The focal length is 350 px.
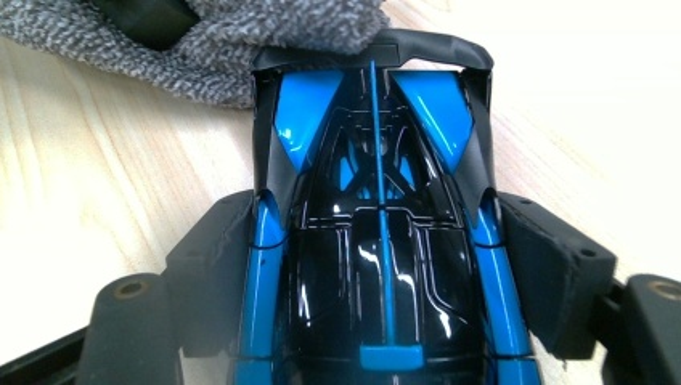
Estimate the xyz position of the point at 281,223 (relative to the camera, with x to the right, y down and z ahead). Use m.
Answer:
(-0.012, 0.007, 0.074)

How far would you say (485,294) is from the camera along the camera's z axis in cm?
6.8

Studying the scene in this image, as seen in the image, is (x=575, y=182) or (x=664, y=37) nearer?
(x=575, y=182)

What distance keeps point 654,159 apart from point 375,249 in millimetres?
118

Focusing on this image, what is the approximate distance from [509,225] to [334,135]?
0.142 feet

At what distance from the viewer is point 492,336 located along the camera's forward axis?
0.215 ft

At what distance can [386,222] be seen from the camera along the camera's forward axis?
71mm

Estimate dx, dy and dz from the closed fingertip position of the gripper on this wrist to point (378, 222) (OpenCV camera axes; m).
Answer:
(-0.001, 0.000, -0.041)

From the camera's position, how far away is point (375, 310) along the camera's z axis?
0.214 feet

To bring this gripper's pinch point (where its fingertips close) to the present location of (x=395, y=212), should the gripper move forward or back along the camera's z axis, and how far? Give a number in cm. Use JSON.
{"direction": "back", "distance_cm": 4.0}

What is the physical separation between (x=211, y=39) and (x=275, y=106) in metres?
0.04

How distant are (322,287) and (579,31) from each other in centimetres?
16.1

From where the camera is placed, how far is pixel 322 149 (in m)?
0.08

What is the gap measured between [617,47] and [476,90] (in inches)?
4.24

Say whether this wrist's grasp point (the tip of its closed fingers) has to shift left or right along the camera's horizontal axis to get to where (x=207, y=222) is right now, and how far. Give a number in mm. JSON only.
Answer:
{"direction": "left", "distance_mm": 37}

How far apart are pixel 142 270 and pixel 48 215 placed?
4.1 centimetres

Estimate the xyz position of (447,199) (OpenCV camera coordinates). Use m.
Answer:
(0.023, 0.002, 0.075)

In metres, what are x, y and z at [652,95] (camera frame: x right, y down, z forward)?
(0.121, -0.038, 0.134)

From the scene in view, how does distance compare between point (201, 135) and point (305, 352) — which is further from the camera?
point (201, 135)

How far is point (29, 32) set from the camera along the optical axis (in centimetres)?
10.4

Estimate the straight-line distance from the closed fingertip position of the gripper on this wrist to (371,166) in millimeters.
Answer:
37

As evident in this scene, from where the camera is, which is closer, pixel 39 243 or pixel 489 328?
pixel 489 328

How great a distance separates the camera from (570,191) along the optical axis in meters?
0.12

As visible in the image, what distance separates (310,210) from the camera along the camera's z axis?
0.244 ft

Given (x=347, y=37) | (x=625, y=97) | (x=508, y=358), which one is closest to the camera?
(x=508, y=358)

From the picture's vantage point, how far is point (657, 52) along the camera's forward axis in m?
0.14

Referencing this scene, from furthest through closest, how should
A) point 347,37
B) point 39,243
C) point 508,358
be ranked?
point 39,243, point 347,37, point 508,358
